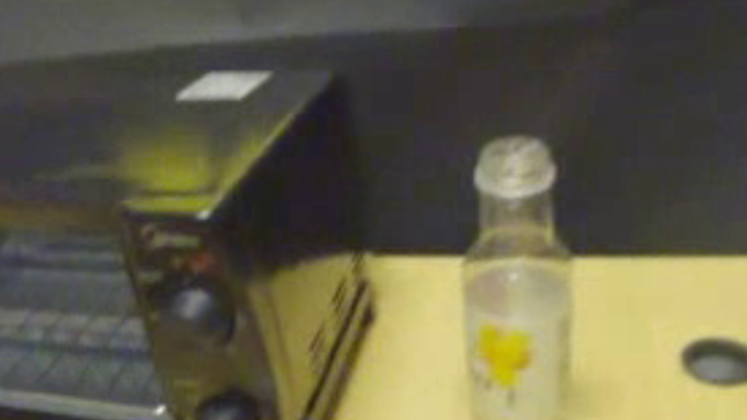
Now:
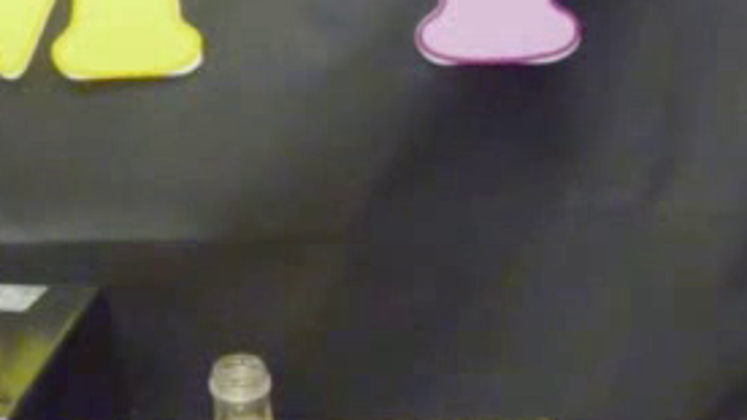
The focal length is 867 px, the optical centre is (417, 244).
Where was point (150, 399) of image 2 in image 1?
[393, 200]
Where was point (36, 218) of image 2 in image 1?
[264, 12]
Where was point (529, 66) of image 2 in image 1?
out of view
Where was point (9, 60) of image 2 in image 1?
out of view
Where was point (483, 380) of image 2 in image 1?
out of view
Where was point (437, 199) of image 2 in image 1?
out of view
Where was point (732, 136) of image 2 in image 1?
out of view
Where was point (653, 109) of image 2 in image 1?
out of view
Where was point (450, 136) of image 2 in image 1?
out of view
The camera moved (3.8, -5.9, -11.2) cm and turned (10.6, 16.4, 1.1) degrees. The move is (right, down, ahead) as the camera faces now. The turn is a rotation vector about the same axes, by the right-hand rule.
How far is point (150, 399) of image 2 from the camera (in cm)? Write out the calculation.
In image 1: (393, 200)
Lens distortion: too large to triangulate
Depth by eye ~ 88.1 cm
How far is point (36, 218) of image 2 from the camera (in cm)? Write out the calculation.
In image 1: (264, 12)
Lens distortion: too large to triangulate
Depth by eye ~ 81.6 cm
